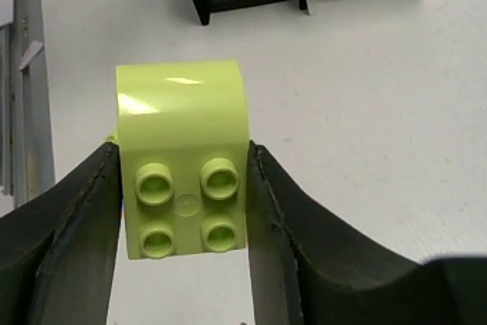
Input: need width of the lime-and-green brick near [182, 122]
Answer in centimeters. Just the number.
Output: 3.0
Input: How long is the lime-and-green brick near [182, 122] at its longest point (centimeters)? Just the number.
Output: 4.8
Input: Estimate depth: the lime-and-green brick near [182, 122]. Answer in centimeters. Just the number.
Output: 13.4
